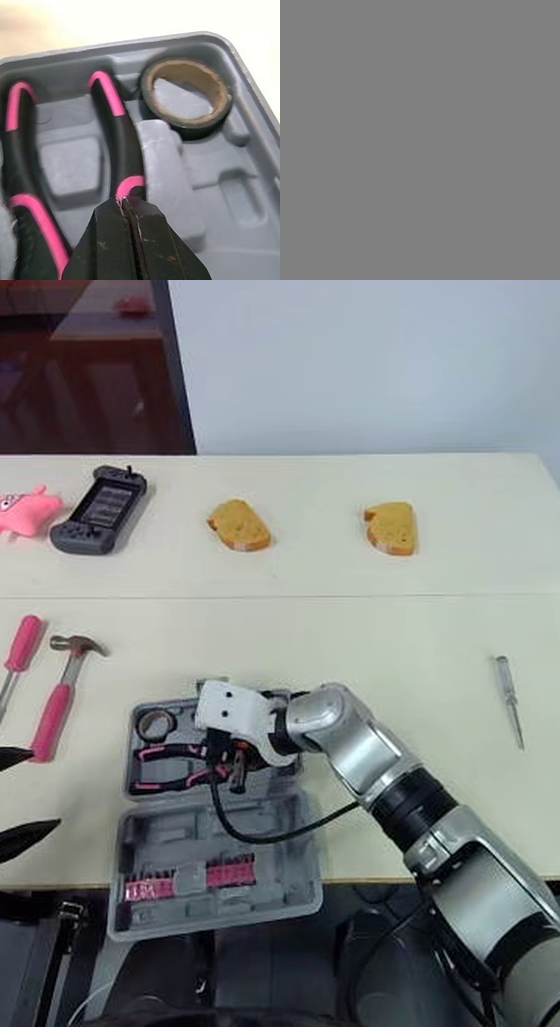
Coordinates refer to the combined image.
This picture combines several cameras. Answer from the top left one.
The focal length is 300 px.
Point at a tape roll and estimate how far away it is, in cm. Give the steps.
Position in the image: (186, 95)
Endpoints: (151, 64), (220, 122)
Size in the image = sqrt((220 - 151)**2 + (122 - 64)**2) = 90 px
Actual size ~ 4.1 cm
Distance = focal length * actual size / size in the image = 300 * 4.1 / 90 = 13.7 cm
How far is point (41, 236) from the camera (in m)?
0.100
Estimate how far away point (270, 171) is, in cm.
11.7
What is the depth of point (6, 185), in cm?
11.1
